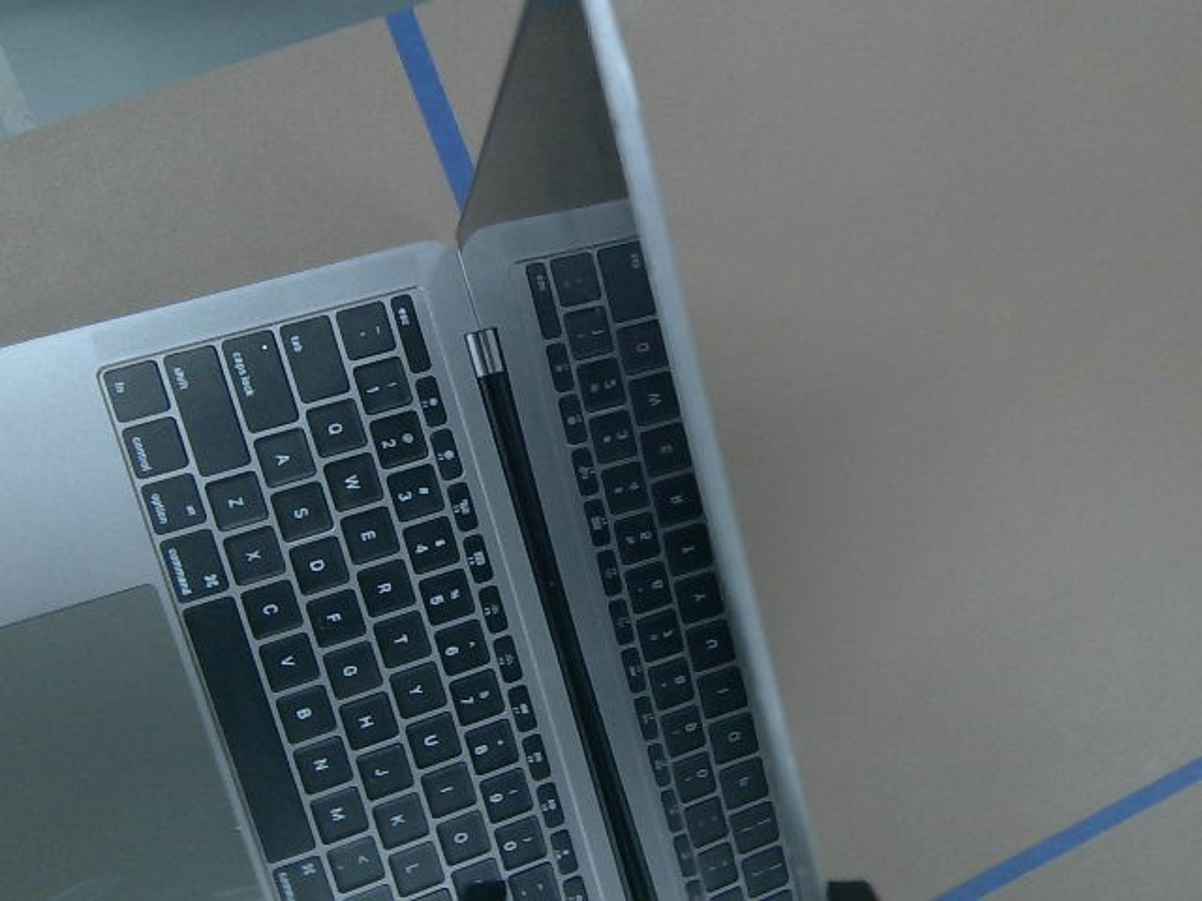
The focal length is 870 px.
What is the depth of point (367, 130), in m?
0.299
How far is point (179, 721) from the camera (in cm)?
27.0
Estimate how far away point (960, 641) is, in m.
0.367
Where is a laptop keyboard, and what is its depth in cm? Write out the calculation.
Location: (293, 449)
Edges: (204, 674), (499, 591)
Size in pixels = √((499 - 204)² + (674 - 591)²) = 306 px
Physical size ≈ 9.4 cm
Depth = focal length · physical size / size in pixels = 870 · 9.4 / 306 = 26.7 cm
